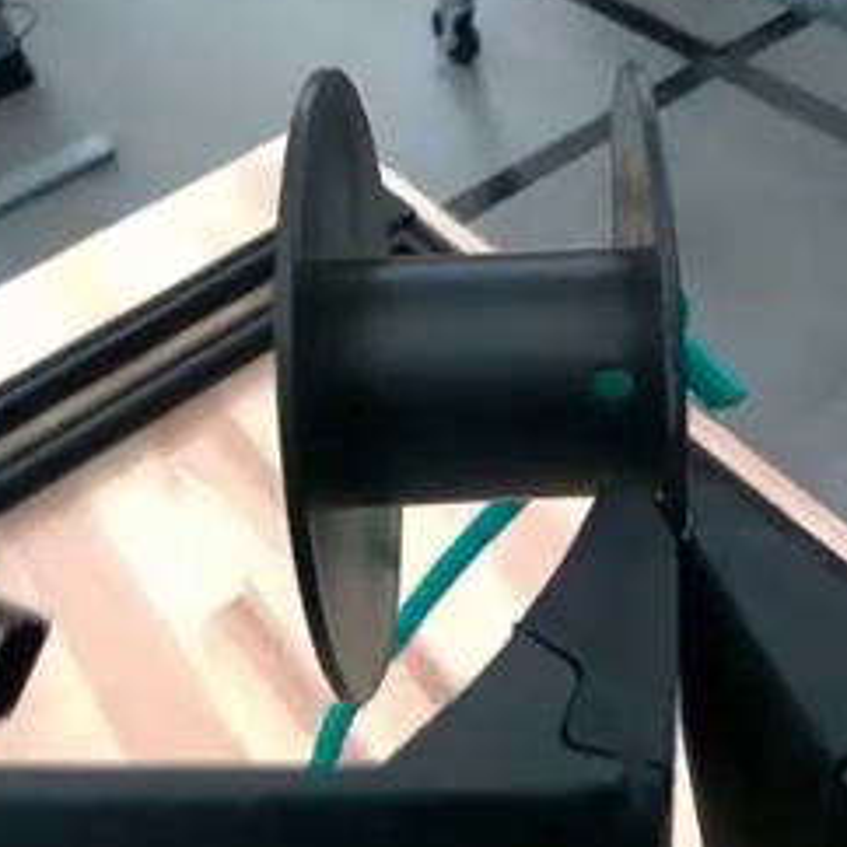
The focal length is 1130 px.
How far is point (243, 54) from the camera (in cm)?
244.9
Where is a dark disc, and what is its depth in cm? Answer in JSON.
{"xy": [344, 540], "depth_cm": 12.3}
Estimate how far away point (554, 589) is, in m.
0.08
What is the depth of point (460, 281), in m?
0.12
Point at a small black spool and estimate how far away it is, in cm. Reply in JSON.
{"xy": [477, 369], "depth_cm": 11.7}
